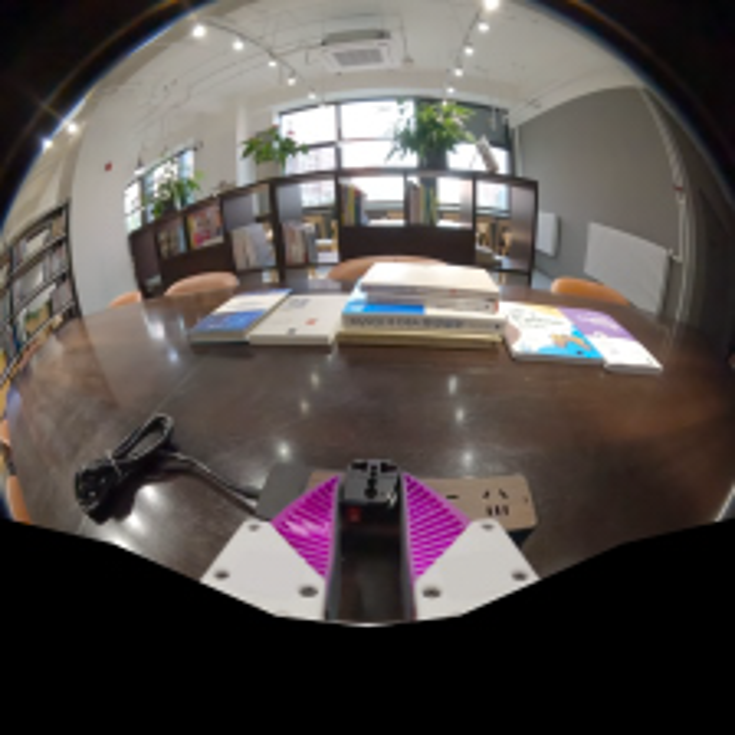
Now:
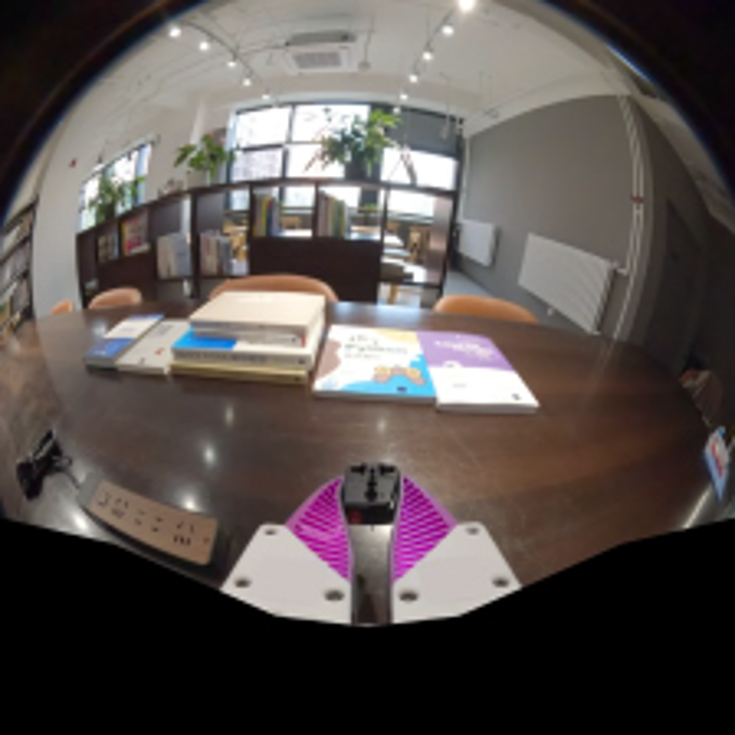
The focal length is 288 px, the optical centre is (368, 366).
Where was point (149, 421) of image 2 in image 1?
[338, 392]
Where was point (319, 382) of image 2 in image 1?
[516, 346]
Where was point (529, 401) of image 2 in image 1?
[656, 366]
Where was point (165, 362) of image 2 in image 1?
[329, 330]
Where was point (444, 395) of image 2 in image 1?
[609, 358]
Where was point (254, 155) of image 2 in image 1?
[307, 154]
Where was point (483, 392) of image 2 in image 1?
[629, 356]
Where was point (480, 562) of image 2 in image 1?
on the gripper
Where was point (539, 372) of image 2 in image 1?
[650, 345]
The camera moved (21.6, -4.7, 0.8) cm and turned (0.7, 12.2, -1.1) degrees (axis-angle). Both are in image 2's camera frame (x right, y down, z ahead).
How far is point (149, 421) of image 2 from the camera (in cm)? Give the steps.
Same point in image 1: (338, 392)
Lens distortion: too large to triangulate
Depth ≈ 32.7 cm
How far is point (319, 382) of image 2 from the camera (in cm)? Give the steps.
Same point in image 1: (516, 346)
Lens distortion: too large to triangulate
Depth ≈ 44.3 cm
